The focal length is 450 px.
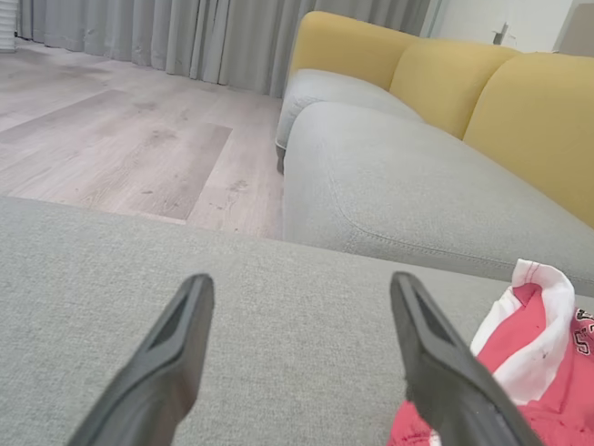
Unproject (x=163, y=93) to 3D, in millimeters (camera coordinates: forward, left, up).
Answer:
(2702, 796, 770)

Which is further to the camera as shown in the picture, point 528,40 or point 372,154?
point 528,40

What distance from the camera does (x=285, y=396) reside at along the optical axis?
22.8 centimetres

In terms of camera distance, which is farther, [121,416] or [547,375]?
[547,375]

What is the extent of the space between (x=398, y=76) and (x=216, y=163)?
133.7cm

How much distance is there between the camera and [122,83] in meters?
2.718

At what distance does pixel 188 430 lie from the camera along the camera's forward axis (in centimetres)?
19.8

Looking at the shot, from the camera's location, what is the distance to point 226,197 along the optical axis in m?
1.454

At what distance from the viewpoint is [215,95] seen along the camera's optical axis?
3021 millimetres

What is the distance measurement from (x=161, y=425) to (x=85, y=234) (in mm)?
319

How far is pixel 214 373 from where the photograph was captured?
0.232 meters

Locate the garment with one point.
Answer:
[580, 423]

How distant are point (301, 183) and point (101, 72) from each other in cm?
246.2

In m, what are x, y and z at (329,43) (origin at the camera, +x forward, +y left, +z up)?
(2.670, -0.190, 1.048)

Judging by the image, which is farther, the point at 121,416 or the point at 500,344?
the point at 500,344

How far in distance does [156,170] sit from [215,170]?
0.717ft

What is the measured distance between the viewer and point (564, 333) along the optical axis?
29.1cm

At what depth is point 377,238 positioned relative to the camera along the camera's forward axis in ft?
1.986
